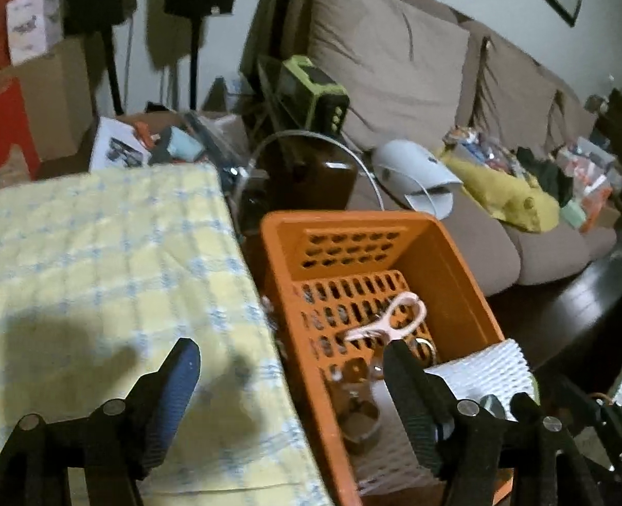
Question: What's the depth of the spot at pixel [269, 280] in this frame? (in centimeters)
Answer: 27.9 cm

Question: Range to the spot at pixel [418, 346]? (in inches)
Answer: 14.2 in

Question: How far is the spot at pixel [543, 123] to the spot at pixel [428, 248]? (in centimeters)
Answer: 126.7 cm

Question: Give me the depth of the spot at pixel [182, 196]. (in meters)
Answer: 0.284 m

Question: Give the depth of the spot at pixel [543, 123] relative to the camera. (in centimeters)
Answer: 106.4 cm

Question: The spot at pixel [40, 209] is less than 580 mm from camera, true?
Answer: yes

